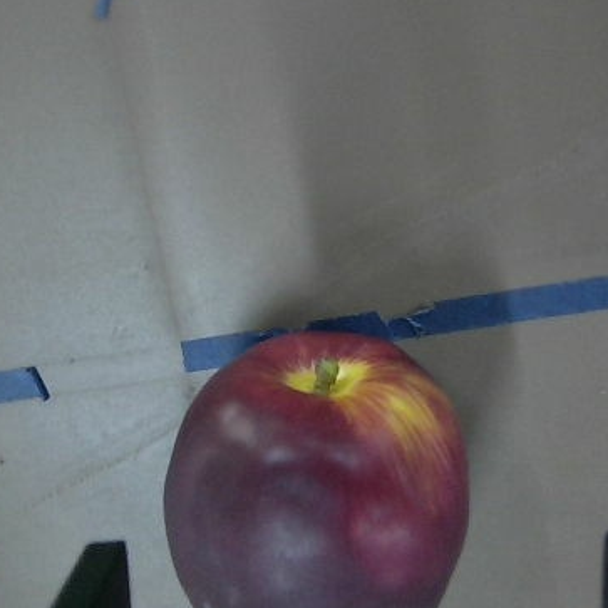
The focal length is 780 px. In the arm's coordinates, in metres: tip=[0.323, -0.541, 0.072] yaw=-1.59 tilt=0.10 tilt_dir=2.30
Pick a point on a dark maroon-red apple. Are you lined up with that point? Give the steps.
Dark maroon-red apple: pixel (317, 478)
Going straight down, the gripper lands at: (360, 532)
Gap right in the picture: about -0.009 m
Gap up in the picture: about 0.011 m
Picture right, in the arm's axes = (cos(yaw), sin(yaw)) = (cos(-1.59), sin(-1.59)) = (-0.019, -1.000)
Picture up, in the arm's axes = (-sin(yaw), cos(yaw)) = (1.000, -0.019)
Move = gap right * picture right + gap up * picture up = -0.009 * (-0.019, -1.000) + 0.011 * (1.000, -0.019) = (0.011, 0.009) m
Goal = tip + move = (0.323, -0.541) + (0.011, 0.009) = (0.334, -0.532) m
Length of the move = sqrt(0.011^2 + 0.009^2) = 0.014 m
Lined up (within 0.02 m)? 0.014 < 0.02, so yes
